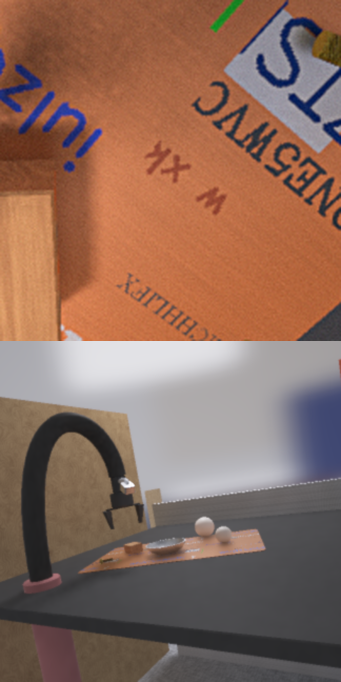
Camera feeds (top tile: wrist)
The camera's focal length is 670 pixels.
### How far does the camera sit from the spot at (211, 65)? I need it in centimeters.
Approximately 20.4cm.

### How far away does the spot at (200, 160) sit from the point where this was shot? I need it in centimeters.
Approximately 21.4cm.

### How far away does the spot at (40, 265) sit from the point where this was shot? I need it in centimeters.
Approximately 18.8cm.

### What's the depth of the spot at (73, 213) in this frame? I need it in centimeters.
Approximately 21.3cm.

### I'd like to know the distance between the spot at (40, 265) and the spot at (211, 65). I need it in centimeters.
Approximately 7.7cm.

### How far does the spot at (200, 160) sit from the spot at (73, 213)? I need it in centimeters.
Approximately 4.3cm.

